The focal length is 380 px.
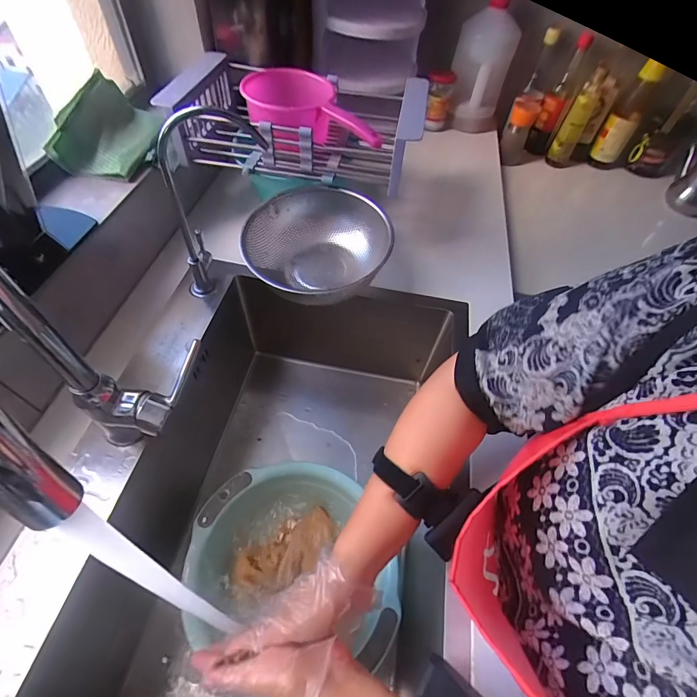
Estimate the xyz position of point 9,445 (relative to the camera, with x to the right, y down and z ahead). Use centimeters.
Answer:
(-13.3, 3.8, 14.8)

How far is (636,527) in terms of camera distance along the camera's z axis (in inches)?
8.35

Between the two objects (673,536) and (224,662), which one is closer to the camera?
(673,536)

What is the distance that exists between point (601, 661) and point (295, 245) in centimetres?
59.0

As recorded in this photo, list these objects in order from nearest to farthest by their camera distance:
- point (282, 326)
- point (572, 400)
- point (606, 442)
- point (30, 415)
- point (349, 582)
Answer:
1. point (606, 442)
2. point (572, 400)
3. point (349, 582)
4. point (30, 415)
5. point (282, 326)

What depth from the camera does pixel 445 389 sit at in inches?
14.05

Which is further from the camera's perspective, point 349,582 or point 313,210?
point 313,210

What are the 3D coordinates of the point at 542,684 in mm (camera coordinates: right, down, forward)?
(128, 222, 251)

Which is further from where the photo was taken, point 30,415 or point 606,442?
point 30,415

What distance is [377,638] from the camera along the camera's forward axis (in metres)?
0.442

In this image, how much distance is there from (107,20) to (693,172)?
116.5 centimetres

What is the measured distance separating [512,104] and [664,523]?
99.5cm

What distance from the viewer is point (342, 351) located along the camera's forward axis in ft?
2.326

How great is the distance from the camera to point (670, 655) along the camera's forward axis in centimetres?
18.0

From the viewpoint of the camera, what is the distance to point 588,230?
1.017 meters

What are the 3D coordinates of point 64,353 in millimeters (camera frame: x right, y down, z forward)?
(-244, 4, 326)

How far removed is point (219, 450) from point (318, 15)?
955mm

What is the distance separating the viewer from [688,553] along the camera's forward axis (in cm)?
19.1

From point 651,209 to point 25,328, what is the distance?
125.5 centimetres

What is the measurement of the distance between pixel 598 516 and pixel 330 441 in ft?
1.612

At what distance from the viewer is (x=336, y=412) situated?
71.5 centimetres

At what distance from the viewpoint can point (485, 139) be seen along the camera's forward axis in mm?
949

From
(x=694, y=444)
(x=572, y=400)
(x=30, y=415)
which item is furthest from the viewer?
(x=30, y=415)
